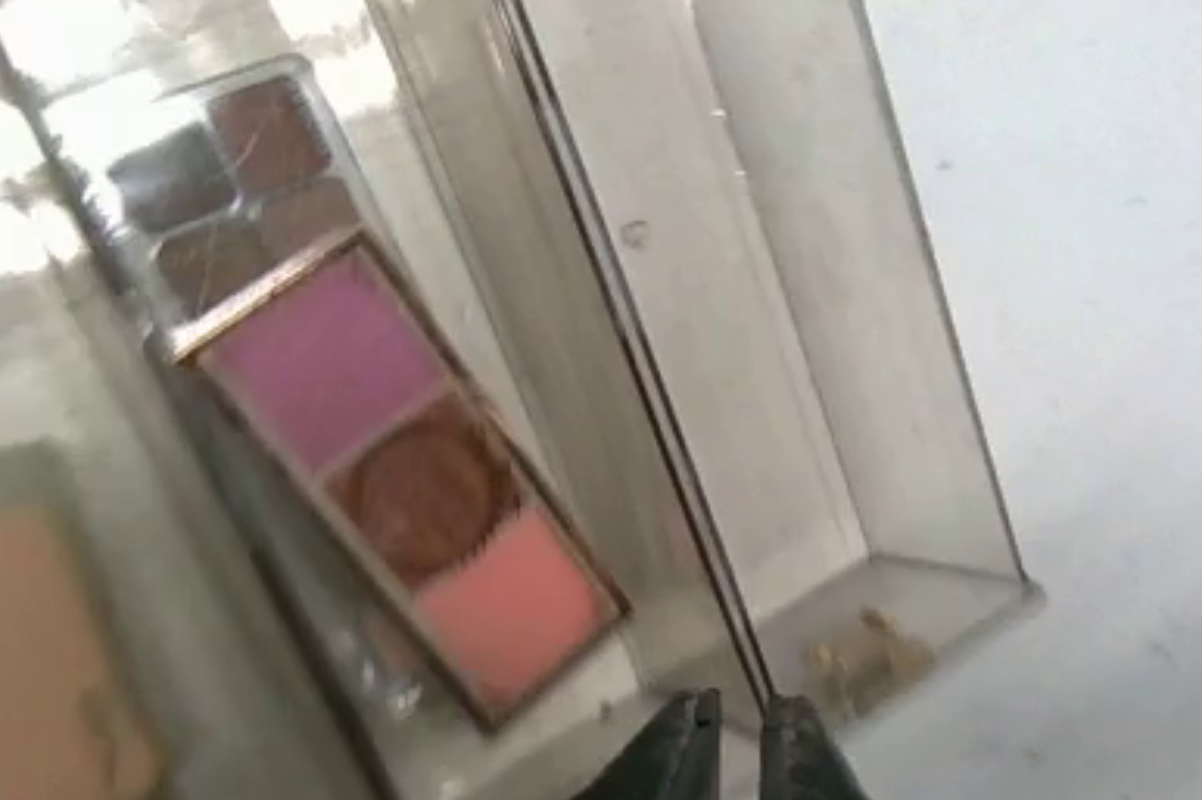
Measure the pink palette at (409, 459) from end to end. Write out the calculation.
Actual span ≈ 10.2 cm
Edges: (262, 283), (574, 656)
Span in the image = √((574 - 262)² + (656 - 283)²) = 486 px
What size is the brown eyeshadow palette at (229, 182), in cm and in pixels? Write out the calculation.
Actual span ≈ 4.7 cm
Edges: (131, 232), (338, 129)
Span in the image = √((338 - 131)² + (232 - 129)²) = 231 px
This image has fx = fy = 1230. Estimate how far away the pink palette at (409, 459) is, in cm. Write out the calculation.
Depth = focal length · actual span / span in the image = 1230 · 10.2 / 486 = 25.8 cm
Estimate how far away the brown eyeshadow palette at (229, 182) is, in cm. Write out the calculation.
Depth = focal length · actual span / span in the image = 1230 · 4.7 / 231 = 25.0 cm
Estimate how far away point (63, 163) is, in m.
0.230
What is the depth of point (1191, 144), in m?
0.414
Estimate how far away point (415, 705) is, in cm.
28.0
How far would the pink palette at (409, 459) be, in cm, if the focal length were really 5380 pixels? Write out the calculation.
Depth = focal length · actual span / span in the image = 5380 · 10.2 / 486 = 112.9 cm
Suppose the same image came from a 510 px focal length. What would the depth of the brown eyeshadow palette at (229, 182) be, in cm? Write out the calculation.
Depth = focal length · actual span / span in the image = 510 · 4.7 / 231 = 10.4 cm
